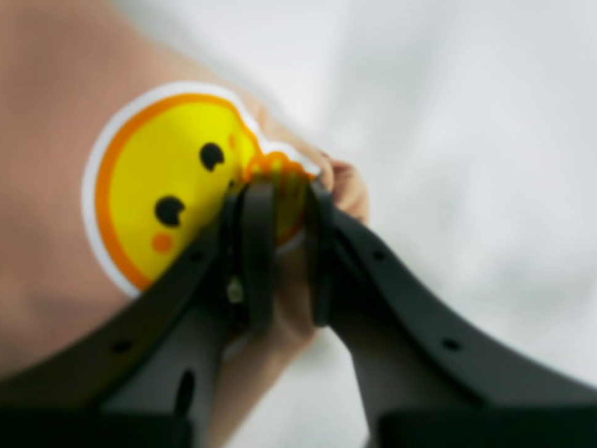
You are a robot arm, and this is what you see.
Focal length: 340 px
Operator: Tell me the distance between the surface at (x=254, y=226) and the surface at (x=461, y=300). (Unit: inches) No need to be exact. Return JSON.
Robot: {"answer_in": 4}
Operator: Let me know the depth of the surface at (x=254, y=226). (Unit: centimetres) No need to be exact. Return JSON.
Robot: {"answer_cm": 9}
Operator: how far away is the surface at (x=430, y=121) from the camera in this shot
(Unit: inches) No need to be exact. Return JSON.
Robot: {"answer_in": 6}
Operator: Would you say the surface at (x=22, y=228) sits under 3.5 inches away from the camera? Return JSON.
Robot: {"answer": false}
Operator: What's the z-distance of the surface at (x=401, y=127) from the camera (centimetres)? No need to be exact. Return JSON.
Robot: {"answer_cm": 14}
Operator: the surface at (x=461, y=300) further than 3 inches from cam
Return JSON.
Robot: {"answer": true}
